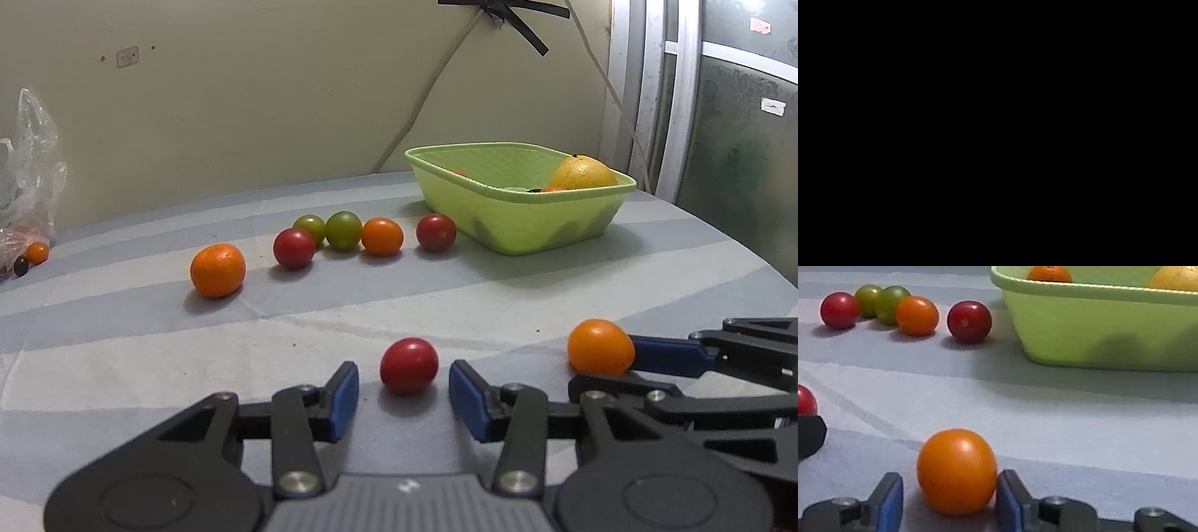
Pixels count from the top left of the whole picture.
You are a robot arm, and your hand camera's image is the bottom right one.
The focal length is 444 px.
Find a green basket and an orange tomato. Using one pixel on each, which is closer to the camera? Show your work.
Green basket: pixel (1130, 329), depth ≈ 23.0 cm
Orange tomato: pixel (956, 472), depth ≈ 13.8 cm
Compare the depths: 13.8 < 23.0
Answer: orange tomato
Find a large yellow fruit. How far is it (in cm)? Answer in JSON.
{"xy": [1194, 275], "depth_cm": 22.9}
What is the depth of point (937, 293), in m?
0.409
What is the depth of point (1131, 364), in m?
0.248
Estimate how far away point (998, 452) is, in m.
0.194
